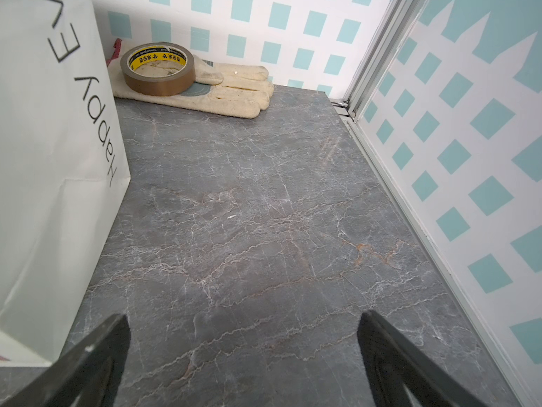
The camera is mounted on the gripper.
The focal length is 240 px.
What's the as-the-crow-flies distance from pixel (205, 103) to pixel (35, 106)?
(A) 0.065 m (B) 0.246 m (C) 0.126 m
B
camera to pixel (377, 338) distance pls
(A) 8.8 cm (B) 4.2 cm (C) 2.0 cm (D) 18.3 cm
A
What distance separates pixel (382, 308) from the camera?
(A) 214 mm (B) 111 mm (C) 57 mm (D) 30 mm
A
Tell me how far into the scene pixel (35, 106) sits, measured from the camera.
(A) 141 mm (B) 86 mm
B
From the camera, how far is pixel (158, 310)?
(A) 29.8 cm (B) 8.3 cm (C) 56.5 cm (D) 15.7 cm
D
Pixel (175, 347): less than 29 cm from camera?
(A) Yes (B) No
A
